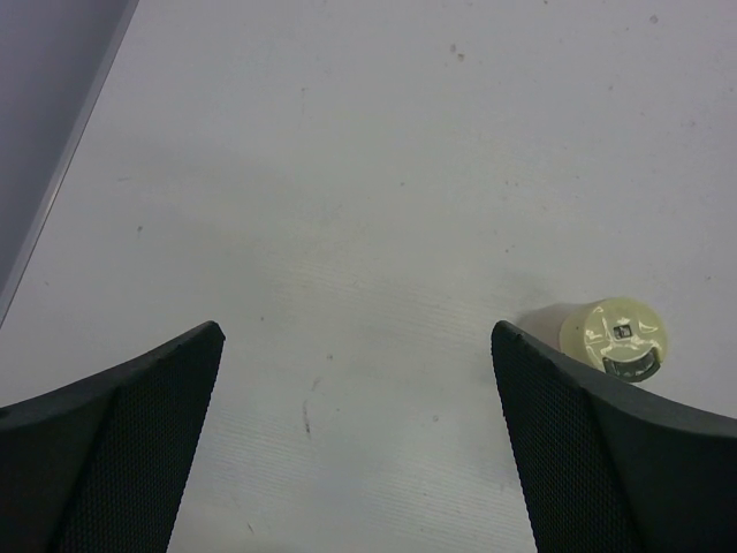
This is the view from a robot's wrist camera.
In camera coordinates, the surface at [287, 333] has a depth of 352 millimeters.
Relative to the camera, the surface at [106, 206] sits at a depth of 374 millimeters.
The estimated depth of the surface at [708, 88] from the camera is 387 millimeters.
